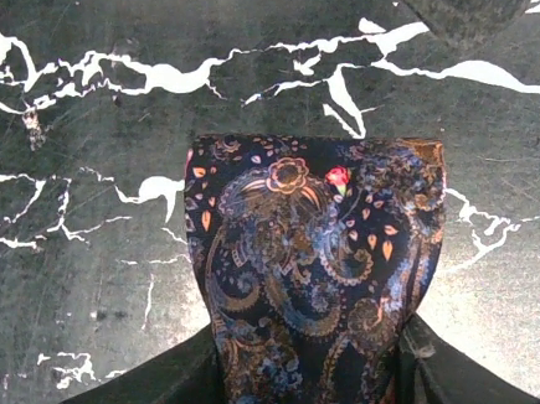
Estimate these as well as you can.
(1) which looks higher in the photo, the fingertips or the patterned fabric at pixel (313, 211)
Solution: the patterned fabric at pixel (313, 211)
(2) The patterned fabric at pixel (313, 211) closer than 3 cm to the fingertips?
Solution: no
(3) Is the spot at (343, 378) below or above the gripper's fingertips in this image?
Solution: below
